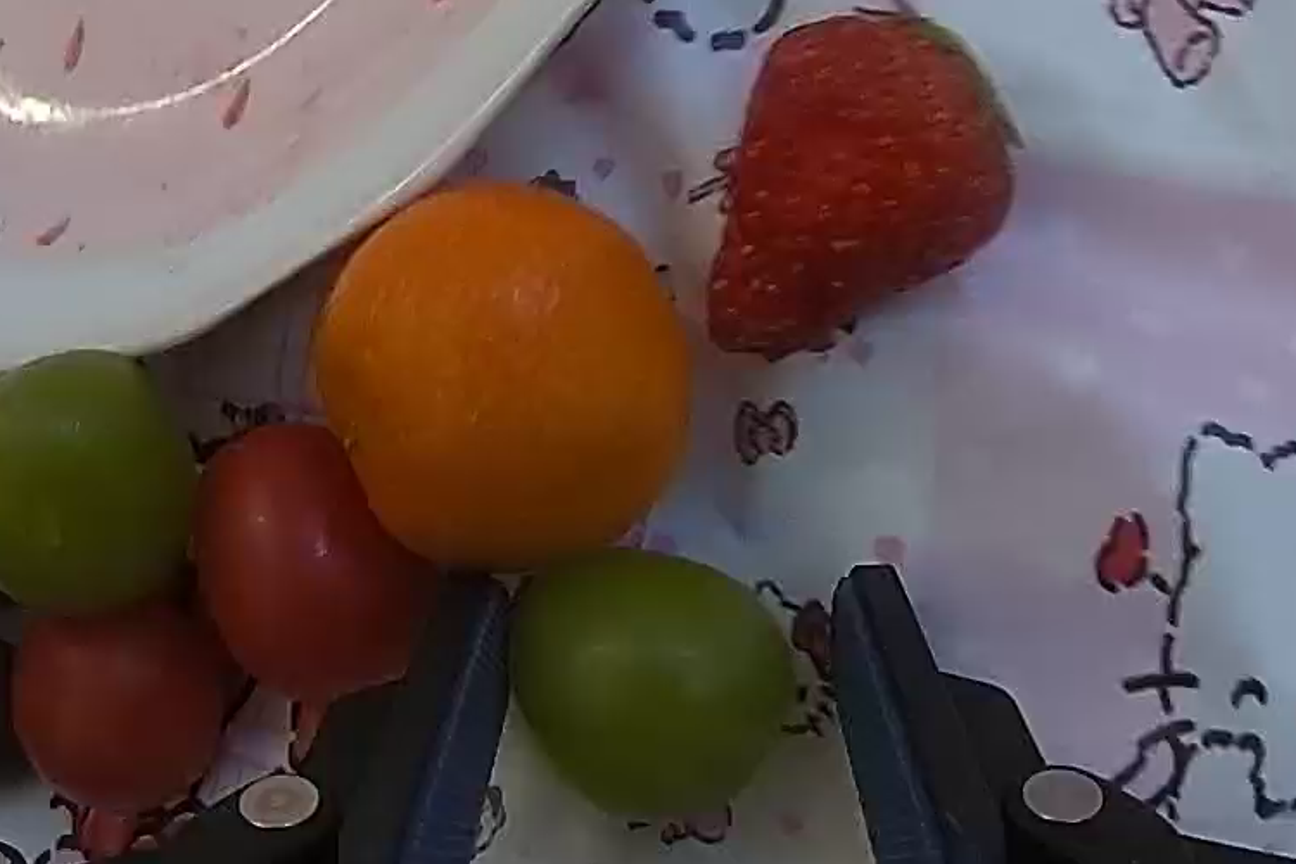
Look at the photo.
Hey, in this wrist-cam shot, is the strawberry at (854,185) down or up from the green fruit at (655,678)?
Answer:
up
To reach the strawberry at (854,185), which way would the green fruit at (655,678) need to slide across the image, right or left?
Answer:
right
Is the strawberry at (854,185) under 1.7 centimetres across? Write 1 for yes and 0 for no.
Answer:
0
